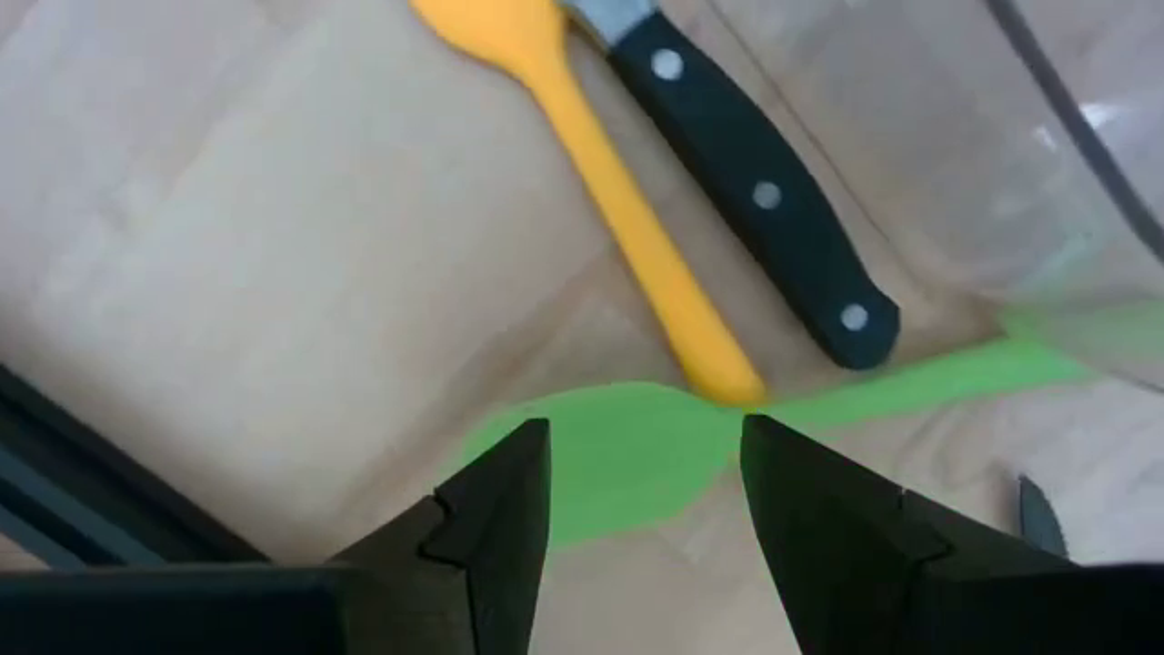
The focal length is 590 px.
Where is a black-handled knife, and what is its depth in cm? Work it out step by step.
Position in the image: (737, 155)
Endpoints: (706, 192), (781, 137)
Apparent span = √((781 - 706)² + (192 - 137)²) = 93 px
Real span ≈ 1.9 cm
Depth = focal length · real span / apparent span = 590 · 1.9 / 93 = 12.1 cm
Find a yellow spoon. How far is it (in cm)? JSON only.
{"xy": [506, 30], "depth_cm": 12.8}
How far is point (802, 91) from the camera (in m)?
0.138
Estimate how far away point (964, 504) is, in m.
0.166
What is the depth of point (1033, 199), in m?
0.147
